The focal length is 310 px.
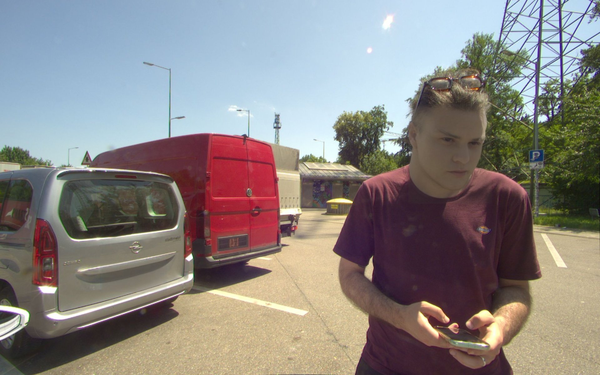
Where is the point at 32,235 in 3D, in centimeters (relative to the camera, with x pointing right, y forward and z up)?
(-226, 259, -34)

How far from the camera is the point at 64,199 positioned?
285 cm

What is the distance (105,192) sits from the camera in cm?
314

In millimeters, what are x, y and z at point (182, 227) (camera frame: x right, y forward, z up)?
(-1496, 3904, -412)

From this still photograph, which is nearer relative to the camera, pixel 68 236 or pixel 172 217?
pixel 68 236

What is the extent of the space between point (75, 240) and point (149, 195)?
4.82ft

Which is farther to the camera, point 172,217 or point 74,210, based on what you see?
point 172,217

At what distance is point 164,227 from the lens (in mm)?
3684

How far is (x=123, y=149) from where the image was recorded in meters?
6.68

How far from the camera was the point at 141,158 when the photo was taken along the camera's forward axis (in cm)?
616

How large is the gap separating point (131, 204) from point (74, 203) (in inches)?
19.9

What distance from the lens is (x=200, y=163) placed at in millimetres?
4981

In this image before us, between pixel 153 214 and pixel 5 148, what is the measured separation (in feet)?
283

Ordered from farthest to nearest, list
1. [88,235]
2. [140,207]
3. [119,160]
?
[119,160] → [140,207] → [88,235]

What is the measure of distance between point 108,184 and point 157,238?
29.9 inches

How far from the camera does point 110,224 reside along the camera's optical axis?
10.5ft

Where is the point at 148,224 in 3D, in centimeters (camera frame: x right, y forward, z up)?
(-176, 356, -35)

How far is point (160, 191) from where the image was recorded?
12.4ft

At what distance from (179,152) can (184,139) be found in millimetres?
230

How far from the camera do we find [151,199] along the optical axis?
424 centimetres

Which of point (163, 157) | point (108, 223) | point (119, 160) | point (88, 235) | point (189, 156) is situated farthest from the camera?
point (119, 160)

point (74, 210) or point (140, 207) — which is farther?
point (140, 207)

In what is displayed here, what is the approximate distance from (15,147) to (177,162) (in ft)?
287
